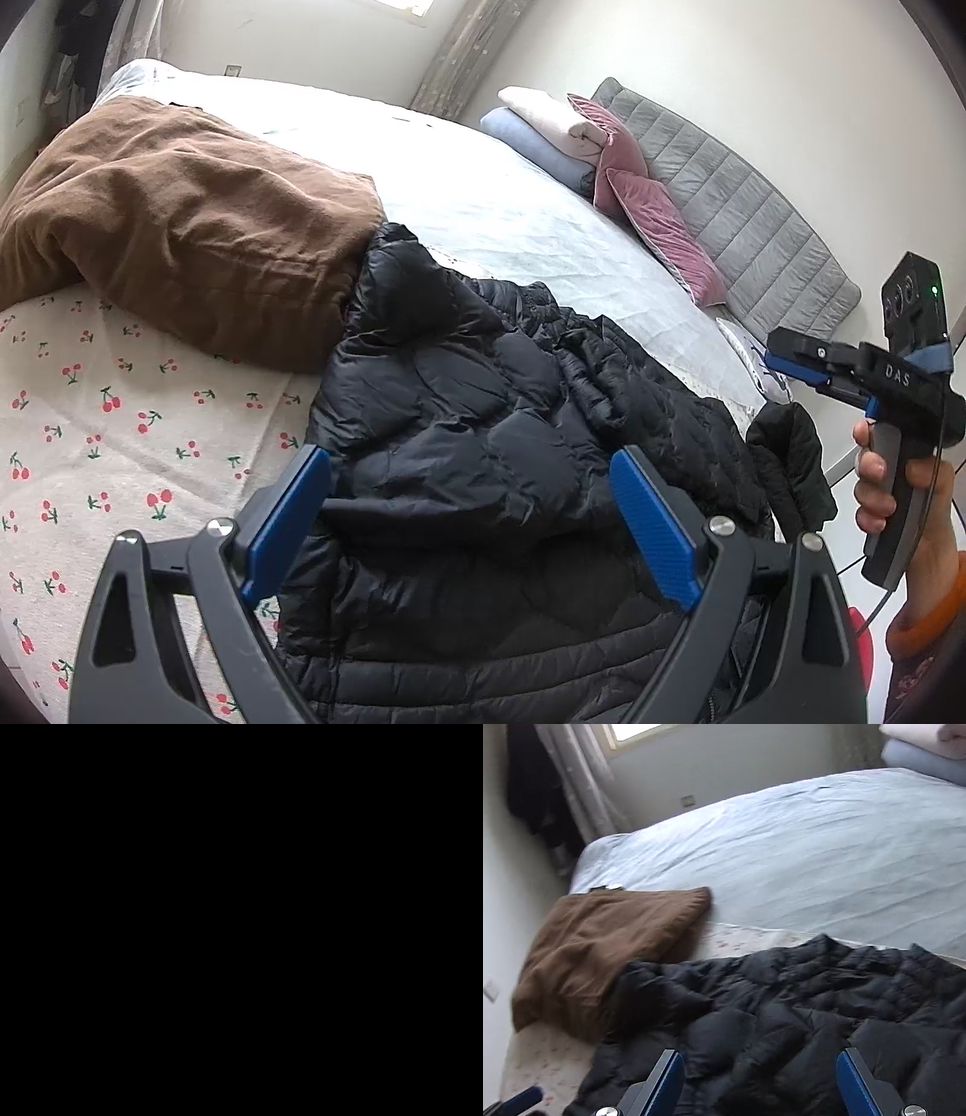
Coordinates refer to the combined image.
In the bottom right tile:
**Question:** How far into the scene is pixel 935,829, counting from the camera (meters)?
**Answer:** 0.594 m

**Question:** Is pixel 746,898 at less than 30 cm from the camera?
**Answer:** no

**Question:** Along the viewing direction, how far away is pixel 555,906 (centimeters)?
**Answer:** 62.5 cm

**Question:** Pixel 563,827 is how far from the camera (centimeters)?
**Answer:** 166.3 cm

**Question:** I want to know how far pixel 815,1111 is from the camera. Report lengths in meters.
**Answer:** 0.183 m

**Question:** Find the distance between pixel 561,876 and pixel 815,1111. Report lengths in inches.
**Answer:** 81.5 in

